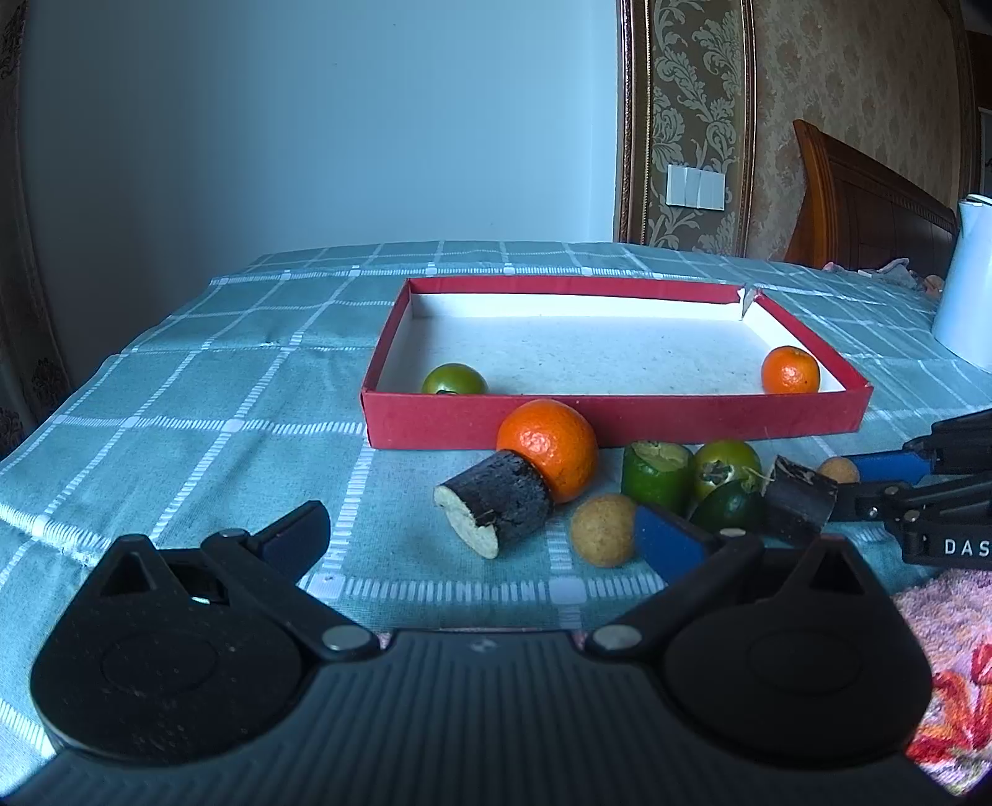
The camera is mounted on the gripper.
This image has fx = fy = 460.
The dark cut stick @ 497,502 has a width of 4 cm.
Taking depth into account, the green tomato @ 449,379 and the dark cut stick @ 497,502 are 9 cm apart.
